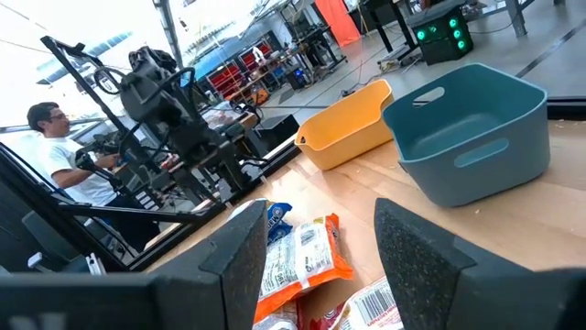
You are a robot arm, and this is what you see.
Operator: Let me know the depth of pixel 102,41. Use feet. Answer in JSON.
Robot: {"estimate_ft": 13.0}
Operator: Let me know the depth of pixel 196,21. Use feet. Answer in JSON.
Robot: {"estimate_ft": 14.3}
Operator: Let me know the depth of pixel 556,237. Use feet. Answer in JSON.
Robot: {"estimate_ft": 0.8}
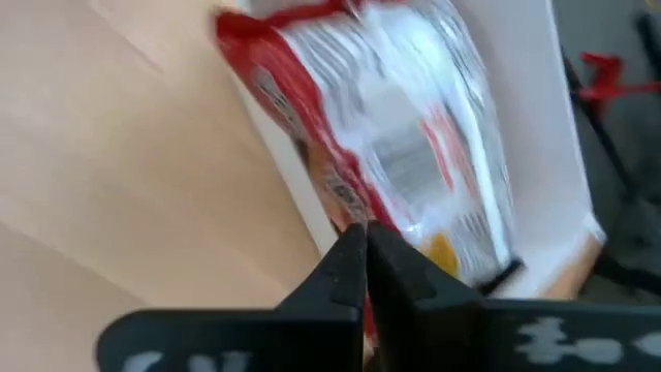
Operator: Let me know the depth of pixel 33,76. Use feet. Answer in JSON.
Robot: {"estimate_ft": 0.5}
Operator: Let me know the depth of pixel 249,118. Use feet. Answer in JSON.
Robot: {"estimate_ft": 0.6}
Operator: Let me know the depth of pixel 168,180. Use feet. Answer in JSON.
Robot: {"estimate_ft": 0.6}
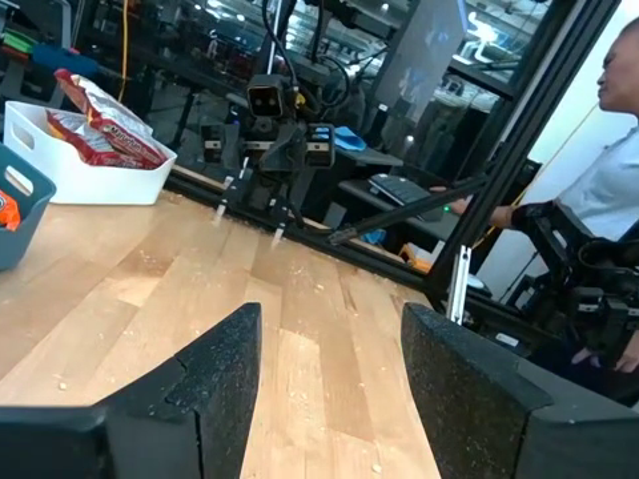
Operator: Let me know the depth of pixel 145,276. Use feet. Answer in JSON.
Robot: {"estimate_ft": 1.5}
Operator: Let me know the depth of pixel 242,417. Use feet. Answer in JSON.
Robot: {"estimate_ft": 0.3}
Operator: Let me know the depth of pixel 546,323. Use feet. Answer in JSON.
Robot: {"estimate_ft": 2.7}
